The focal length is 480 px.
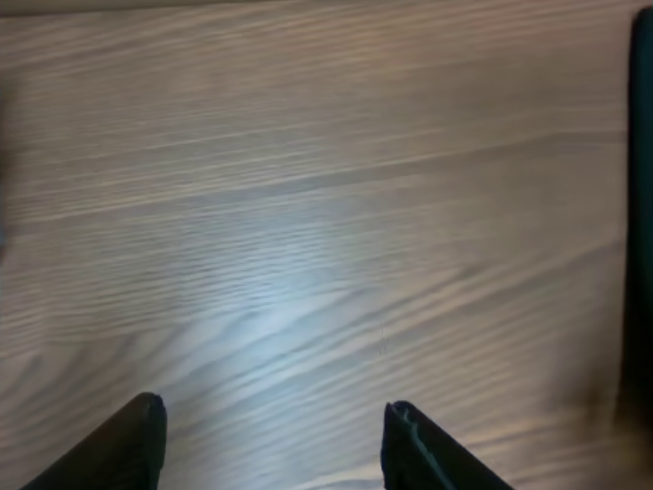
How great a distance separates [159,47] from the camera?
36.7 centimetres

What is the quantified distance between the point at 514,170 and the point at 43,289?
0.383 meters

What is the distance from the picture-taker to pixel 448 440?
0.076 meters

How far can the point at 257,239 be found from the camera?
35.0 centimetres

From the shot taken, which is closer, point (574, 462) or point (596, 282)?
point (574, 462)

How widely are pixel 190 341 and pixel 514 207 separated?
0.286 meters

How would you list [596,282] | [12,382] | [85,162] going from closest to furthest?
[12,382], [85,162], [596,282]

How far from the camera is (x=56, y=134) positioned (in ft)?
1.075

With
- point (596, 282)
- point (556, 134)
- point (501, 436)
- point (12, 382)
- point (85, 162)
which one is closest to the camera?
point (12, 382)

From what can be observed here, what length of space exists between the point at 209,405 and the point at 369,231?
17.5cm

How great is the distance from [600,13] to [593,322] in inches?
12.34

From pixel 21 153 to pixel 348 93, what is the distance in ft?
0.842

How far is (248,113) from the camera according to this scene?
374 mm

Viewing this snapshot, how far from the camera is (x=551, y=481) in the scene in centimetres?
36.6

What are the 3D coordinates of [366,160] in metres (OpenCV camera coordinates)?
(0.031, -0.068, 0.391)

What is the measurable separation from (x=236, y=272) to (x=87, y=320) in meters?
0.106

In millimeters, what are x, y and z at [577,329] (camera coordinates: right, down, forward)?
(201, 68, 405)

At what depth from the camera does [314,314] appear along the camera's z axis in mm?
348

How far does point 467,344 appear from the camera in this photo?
1.231 feet

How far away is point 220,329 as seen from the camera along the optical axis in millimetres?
327

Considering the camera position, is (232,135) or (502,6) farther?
(502,6)

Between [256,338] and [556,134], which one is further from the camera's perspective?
[556,134]

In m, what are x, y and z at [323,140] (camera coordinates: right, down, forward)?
(-0.003, -0.084, 0.385)
